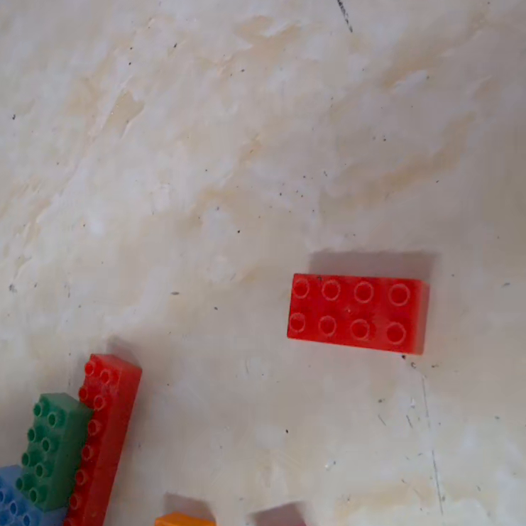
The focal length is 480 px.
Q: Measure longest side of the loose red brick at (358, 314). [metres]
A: About 0.065 metres.
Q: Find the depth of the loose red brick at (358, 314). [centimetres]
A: About 22.8 centimetres.
